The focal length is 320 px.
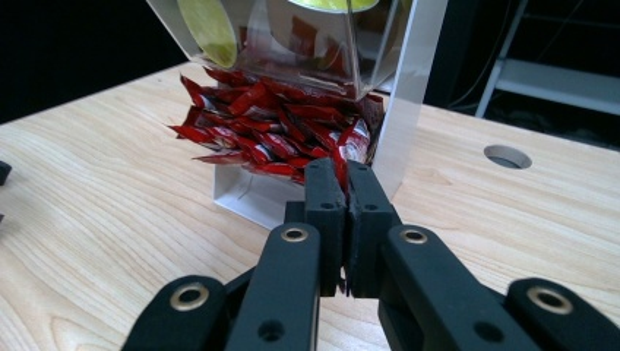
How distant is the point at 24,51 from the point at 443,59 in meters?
1.482

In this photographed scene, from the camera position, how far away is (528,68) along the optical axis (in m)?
1.541

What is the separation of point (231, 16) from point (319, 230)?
0.431ft

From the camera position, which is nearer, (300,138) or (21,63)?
(300,138)

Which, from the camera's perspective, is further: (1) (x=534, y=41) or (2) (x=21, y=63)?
(1) (x=534, y=41)

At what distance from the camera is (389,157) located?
0.756ft

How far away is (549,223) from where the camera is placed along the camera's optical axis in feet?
0.909

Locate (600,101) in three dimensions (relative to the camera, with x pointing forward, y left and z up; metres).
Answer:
(1.314, -1.210, 0.306)

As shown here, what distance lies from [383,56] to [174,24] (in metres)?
0.123

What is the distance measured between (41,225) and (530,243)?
406mm

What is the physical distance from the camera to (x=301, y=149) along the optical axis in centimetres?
18.9

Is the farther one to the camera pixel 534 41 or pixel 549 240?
pixel 534 41

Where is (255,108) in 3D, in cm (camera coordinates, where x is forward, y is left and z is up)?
(18.4, 3.1, 3.8)

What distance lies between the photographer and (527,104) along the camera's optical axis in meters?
1.797

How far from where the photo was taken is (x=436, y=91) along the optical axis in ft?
4.997

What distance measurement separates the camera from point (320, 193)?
8.7cm

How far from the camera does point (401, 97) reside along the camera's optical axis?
0.198m
